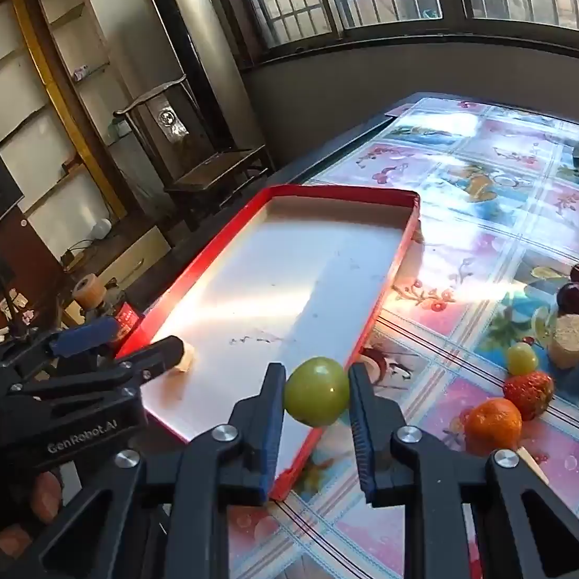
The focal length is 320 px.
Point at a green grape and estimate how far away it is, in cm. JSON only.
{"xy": [316, 393], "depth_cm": 10.3}
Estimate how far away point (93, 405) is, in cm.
10.0
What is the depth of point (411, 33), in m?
1.03
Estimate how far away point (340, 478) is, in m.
0.18
